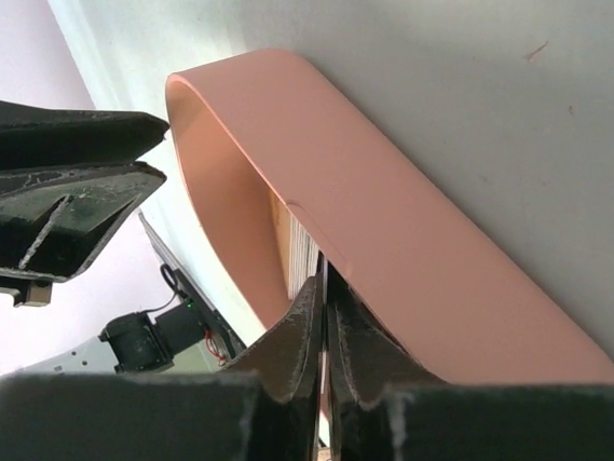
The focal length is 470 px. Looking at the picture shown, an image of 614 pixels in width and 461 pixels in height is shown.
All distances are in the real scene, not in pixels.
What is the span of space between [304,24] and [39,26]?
725 mm

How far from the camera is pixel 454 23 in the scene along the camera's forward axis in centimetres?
10.4

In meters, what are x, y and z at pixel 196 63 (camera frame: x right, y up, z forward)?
(-0.061, 0.093, 0.260)

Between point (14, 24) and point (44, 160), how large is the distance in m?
0.655

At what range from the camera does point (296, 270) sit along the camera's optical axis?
0.200 metres

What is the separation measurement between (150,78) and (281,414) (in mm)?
369

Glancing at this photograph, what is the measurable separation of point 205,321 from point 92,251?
0.469 meters

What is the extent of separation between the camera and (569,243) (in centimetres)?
10.3

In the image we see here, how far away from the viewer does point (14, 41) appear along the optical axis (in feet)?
2.308

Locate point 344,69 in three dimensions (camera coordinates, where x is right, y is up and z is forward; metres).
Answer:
(0.012, 0.051, 0.147)

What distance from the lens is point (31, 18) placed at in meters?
0.703

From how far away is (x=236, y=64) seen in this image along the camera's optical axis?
0.150 metres

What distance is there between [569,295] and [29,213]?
0.640 feet

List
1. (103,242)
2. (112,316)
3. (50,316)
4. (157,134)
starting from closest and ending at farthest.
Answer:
(157,134) < (103,242) < (50,316) < (112,316)

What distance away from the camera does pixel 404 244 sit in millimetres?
113

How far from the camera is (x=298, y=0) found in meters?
0.152

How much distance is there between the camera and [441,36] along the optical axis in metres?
0.109

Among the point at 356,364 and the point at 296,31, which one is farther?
the point at 296,31

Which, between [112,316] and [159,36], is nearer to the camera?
[159,36]

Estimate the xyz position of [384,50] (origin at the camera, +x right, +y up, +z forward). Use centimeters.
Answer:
(2.2, 5.0, 12.7)

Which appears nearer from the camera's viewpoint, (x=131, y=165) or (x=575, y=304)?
(x=575, y=304)

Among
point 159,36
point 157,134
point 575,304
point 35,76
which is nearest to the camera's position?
point 575,304

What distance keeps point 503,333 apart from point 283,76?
0.100 m
